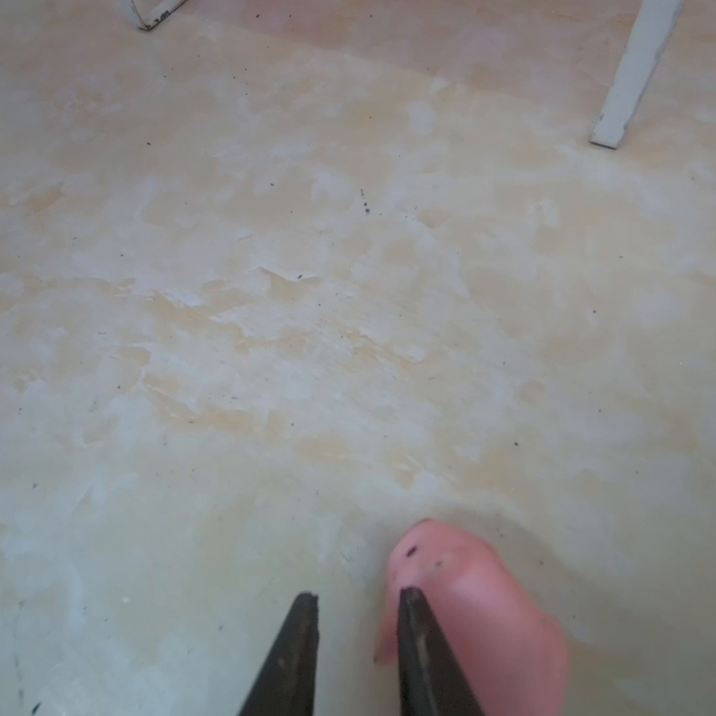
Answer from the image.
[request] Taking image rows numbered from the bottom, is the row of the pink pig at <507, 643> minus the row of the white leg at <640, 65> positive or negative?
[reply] negative
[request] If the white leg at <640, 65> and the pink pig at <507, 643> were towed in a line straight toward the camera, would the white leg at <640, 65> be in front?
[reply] no
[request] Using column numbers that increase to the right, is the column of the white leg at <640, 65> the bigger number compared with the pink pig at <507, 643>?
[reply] yes
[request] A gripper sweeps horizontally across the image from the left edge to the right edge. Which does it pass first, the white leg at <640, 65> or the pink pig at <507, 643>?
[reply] the pink pig
